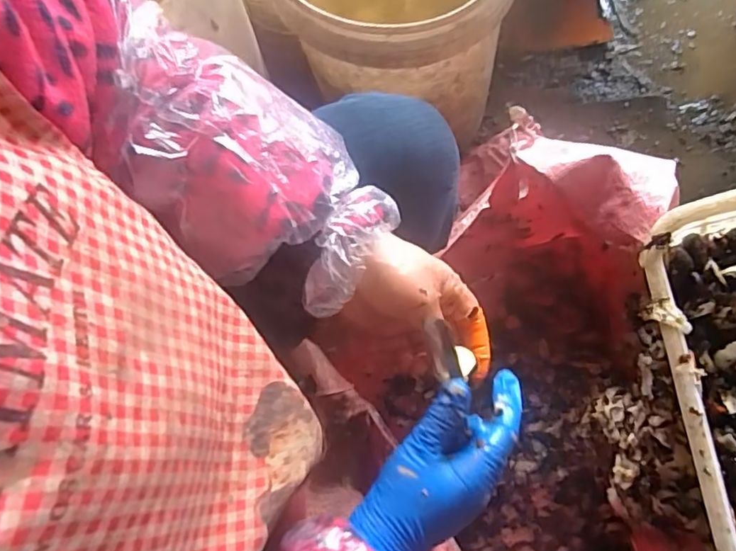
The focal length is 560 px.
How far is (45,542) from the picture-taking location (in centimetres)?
18.5

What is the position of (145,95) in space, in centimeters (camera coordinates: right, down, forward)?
(-11.6, -9.7, 32.5)

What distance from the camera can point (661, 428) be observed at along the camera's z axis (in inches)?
19.98

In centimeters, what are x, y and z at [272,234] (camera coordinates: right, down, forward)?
(-5.2, -2.4, 34.1)

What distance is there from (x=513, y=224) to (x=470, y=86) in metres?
0.20

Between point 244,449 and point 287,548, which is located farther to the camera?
point 287,548

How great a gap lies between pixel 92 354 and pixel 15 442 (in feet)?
0.12

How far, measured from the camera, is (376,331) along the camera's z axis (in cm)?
42.2

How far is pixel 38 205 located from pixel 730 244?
0.51 metres

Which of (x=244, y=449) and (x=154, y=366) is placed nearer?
(x=154, y=366)

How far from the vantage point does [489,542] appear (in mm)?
737

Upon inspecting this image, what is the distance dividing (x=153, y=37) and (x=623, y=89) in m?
0.87

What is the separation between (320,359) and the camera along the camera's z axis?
0.47 meters

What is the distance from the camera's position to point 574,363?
26.95 inches

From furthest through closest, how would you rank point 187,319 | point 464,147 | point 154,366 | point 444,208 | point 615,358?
point 464,147 → point 615,358 → point 444,208 → point 187,319 → point 154,366

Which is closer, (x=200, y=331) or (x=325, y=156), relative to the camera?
(x=200, y=331)

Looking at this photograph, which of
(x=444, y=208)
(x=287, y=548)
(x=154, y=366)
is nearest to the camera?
(x=154, y=366)

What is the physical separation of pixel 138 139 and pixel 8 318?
6.63 inches

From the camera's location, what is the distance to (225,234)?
34.5 cm

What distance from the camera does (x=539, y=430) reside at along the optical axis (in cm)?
66.9

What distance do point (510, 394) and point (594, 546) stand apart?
45.9 centimetres

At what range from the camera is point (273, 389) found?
31.8cm

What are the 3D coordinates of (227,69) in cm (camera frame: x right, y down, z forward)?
(-7.8, -12.1, 34.4)
